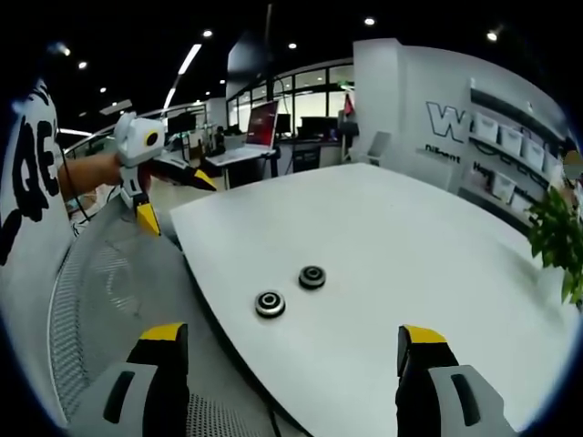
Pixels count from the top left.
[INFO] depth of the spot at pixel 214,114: 4082 mm
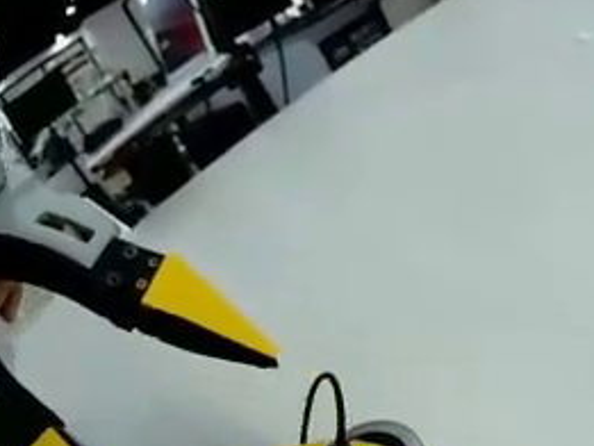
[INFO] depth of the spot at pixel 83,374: 345 mm
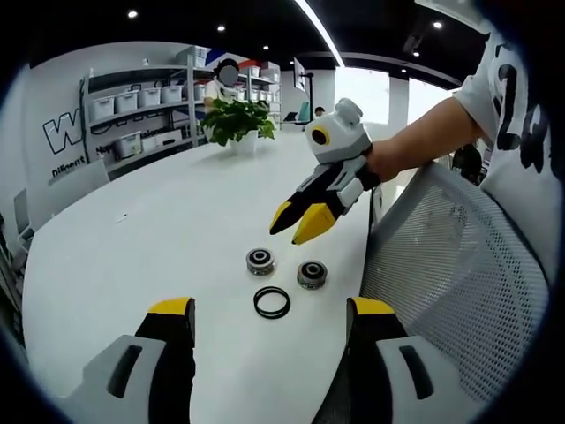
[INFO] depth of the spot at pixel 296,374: 141 mm
